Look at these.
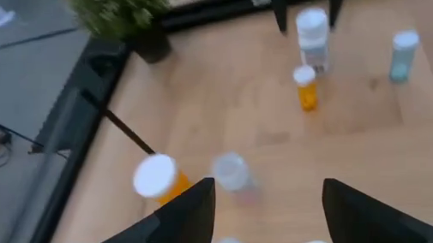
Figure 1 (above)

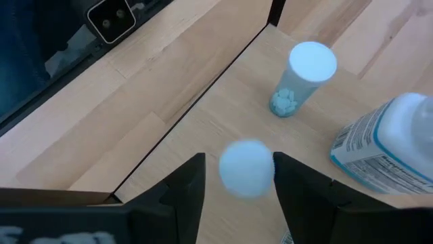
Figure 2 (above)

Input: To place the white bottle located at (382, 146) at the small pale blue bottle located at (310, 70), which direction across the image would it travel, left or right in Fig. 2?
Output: left
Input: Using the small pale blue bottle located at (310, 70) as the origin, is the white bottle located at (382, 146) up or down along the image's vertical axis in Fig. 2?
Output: down
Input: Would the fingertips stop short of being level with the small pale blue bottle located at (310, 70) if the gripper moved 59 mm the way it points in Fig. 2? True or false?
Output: false
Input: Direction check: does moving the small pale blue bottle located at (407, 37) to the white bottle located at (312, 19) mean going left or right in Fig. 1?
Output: left
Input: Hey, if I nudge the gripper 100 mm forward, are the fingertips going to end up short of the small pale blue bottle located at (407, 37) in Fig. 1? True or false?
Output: true
